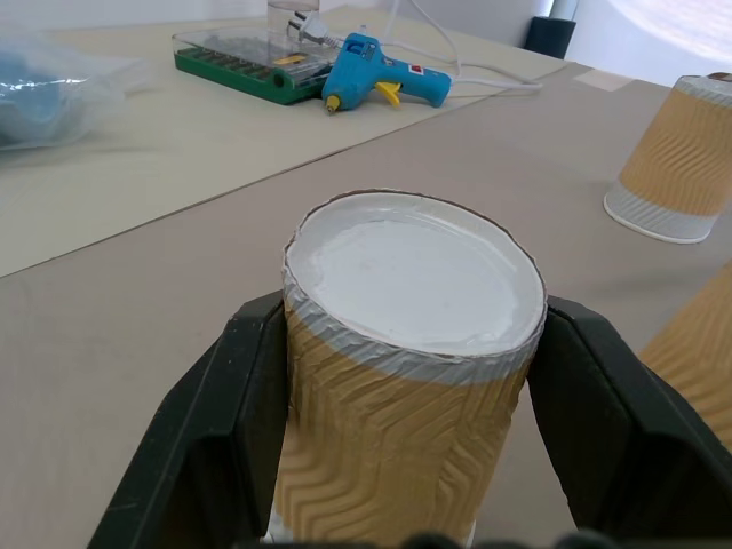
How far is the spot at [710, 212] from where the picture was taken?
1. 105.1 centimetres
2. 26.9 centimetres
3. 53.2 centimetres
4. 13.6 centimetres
2
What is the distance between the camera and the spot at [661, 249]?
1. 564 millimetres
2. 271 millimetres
2
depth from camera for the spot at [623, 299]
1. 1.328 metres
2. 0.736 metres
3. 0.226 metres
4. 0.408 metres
3
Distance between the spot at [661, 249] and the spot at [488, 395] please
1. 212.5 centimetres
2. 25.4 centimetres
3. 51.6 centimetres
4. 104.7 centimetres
2
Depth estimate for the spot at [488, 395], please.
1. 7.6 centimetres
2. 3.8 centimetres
1
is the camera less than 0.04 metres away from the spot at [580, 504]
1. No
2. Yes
1
